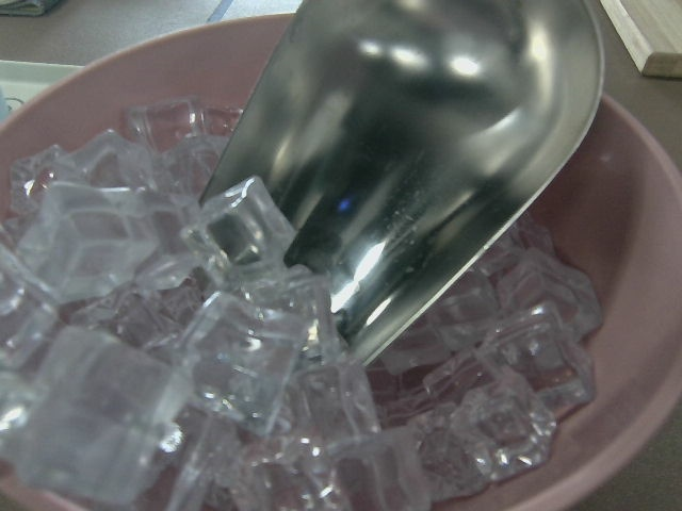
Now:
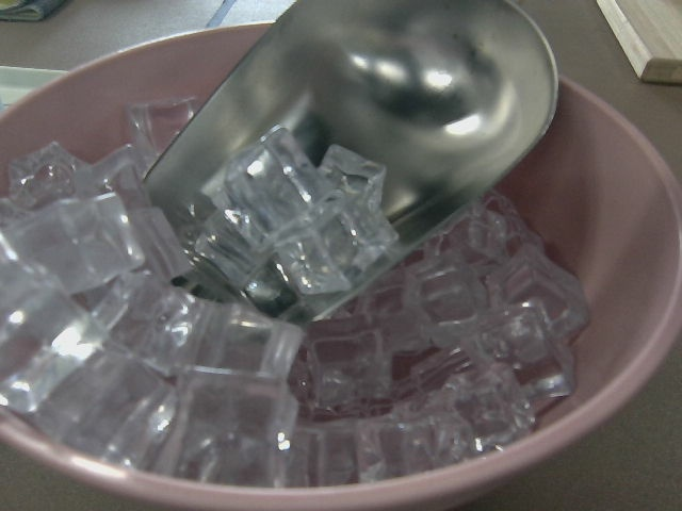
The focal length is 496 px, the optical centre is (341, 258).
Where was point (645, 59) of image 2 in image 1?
[646, 53]
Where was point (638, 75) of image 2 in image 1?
[639, 69]
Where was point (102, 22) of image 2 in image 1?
[103, 17]
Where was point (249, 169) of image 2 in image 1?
moved
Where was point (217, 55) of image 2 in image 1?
[222, 48]
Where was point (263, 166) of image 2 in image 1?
moved
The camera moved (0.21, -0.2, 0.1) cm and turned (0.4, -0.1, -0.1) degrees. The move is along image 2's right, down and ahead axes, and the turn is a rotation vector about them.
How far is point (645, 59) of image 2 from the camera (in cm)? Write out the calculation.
Same point in image 1: (646, 53)
Lens distortion: small
Corrected for the turn = (646, 53) rotated by (-0.4, 0.1, 0.1) degrees = (647, 57)
Parallax in x = 647 - 645 = 2 px, too small to triangulate
Depth ≈ 36.2 cm
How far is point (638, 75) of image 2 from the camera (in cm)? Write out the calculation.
Same point in image 1: (639, 69)
Lens distortion: small
Corrected for the turn = (639, 69) rotated by (-0.4, 0.1, 0.1) degrees = (640, 73)
Parallax in x = 640 - 638 = 2 px, too small to triangulate
Depth ≈ 36.7 cm
